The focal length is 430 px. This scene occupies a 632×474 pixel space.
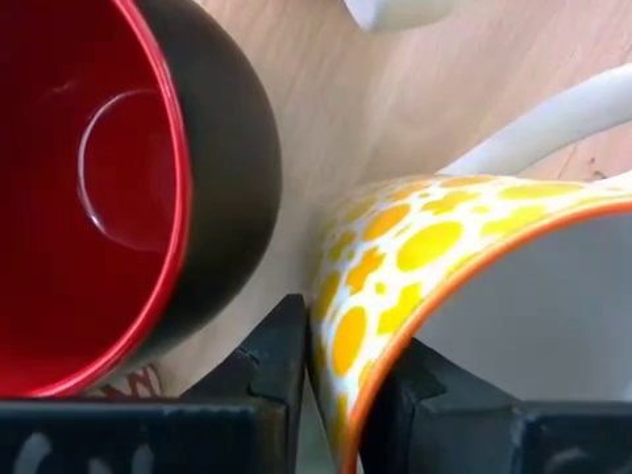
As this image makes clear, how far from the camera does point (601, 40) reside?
17.5 centimetres

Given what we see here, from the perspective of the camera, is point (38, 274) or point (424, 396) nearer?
point (424, 396)

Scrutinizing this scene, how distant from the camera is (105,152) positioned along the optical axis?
0.15 metres

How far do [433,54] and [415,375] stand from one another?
14.7 centimetres

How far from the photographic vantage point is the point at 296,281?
0.19 m

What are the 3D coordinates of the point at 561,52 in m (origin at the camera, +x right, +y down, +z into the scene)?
(0.097, -0.074, 0.175)

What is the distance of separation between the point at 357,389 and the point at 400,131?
0.441ft

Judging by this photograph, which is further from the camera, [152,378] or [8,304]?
[152,378]

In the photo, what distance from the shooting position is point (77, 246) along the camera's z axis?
0.470 ft

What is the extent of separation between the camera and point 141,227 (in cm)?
16.0

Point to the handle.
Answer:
[601, 105]

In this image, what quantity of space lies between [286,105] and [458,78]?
0.231 ft

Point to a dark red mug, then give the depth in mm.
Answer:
(36, 198), 138 mm

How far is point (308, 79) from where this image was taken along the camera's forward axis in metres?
0.17

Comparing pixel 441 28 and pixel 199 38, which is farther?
pixel 441 28

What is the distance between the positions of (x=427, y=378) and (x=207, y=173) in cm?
4.7

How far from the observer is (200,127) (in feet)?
0.23

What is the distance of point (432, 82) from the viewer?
17.6cm

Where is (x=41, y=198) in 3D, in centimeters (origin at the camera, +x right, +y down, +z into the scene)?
(-9.5, -1.3, 14.0)
